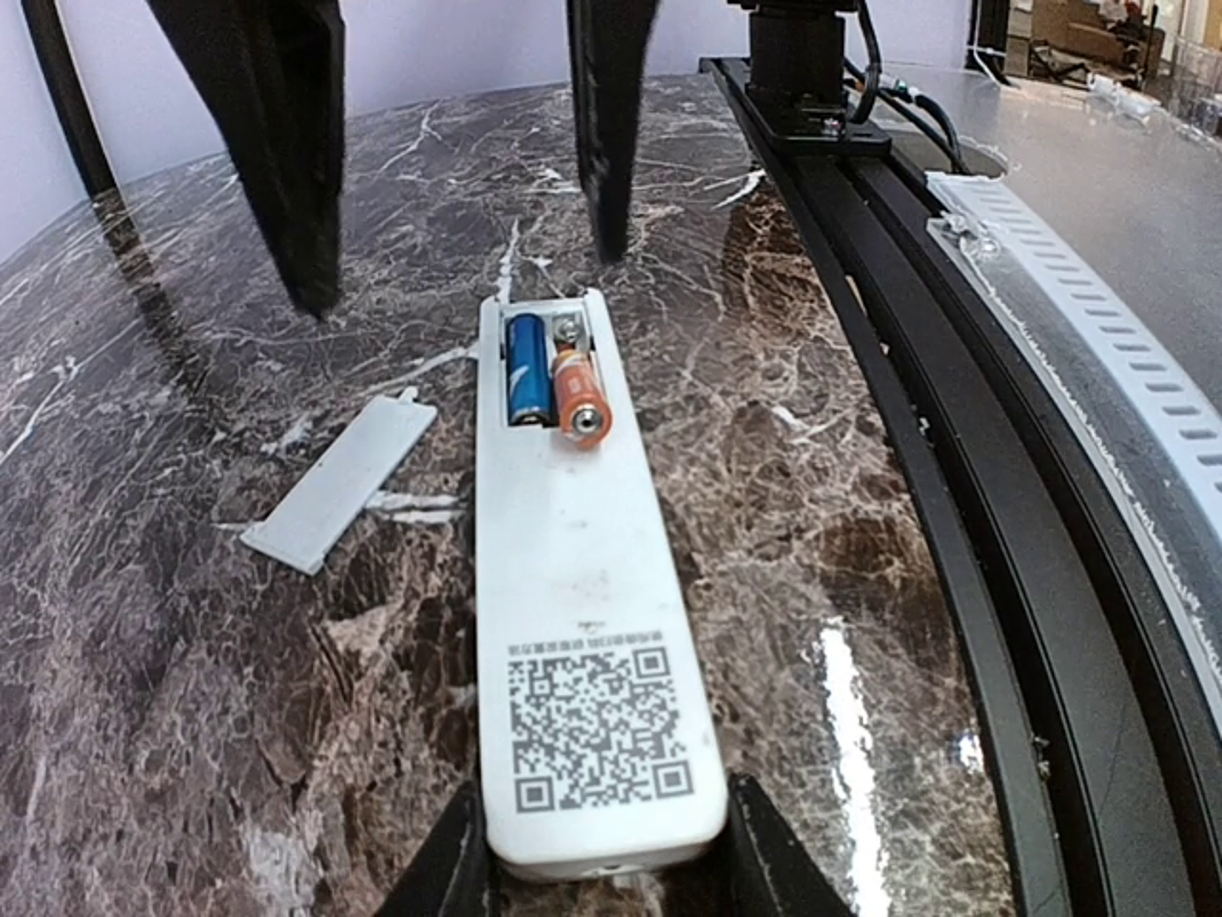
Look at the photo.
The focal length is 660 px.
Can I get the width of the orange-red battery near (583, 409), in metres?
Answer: About 0.010 metres.
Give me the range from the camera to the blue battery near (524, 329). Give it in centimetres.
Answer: About 16.8 centimetres.
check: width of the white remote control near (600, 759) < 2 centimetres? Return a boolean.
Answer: False
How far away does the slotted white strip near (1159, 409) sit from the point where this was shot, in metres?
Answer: About 0.150 metres.
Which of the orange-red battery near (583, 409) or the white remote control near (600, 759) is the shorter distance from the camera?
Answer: The white remote control.
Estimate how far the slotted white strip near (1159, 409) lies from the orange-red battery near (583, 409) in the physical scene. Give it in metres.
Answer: About 0.178 metres.
